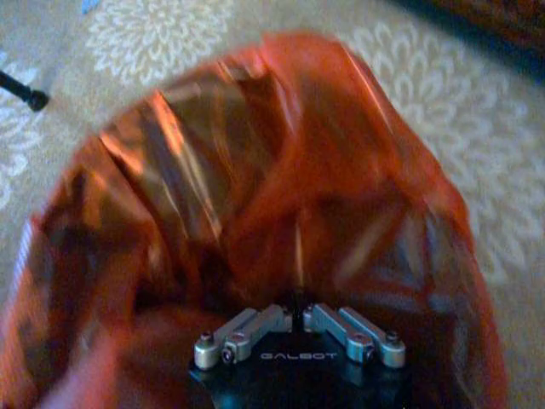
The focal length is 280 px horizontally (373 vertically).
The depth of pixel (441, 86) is 50 centimetres.
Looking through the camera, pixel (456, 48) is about 53 centimetres away.
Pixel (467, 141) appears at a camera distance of 46 centimetres.
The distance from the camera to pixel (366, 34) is 55 centimetres.
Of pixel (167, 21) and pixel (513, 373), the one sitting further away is pixel (167, 21).
